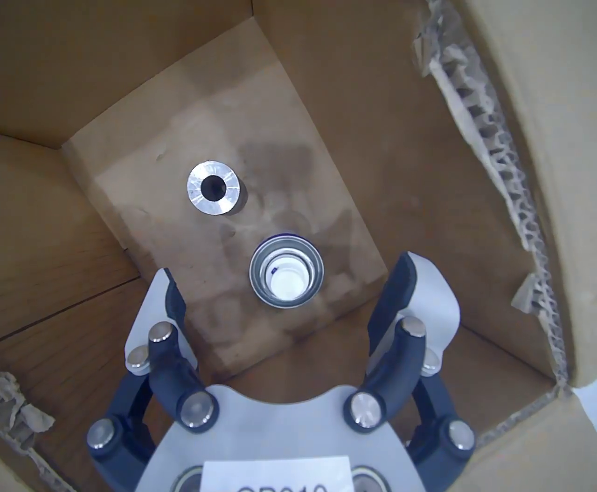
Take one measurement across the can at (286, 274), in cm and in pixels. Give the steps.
Physical size ~ 4.1 cm
Endpoints: (286, 233), (286, 308)
Apparent size = 308 - 233 = 75 px
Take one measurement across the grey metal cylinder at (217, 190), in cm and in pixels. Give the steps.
Physical size ~ 3.9 cm
Endpoints: (217, 161), (217, 215)
Apparent size = 215 - 161 = 54 px
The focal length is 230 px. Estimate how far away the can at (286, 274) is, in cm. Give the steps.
Distance = focal length * physical size / apparent size = 230 * 4.1 / 75 = 12.6 cm
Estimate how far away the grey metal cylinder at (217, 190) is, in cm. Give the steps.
Distance = focal length * physical size / apparent size = 230 * 3.9 / 54 = 16.6 cm
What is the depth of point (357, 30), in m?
0.09
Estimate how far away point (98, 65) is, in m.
0.15
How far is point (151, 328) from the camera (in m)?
0.08
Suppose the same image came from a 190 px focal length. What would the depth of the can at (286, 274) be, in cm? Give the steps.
Distance = focal length * physical size / apparent size = 190 * 4.1 / 75 = 10.4 cm
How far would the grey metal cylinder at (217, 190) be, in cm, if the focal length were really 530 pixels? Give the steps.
Distance = focal length * physical size / apparent size = 530 * 3.9 / 54 = 38.3 cm
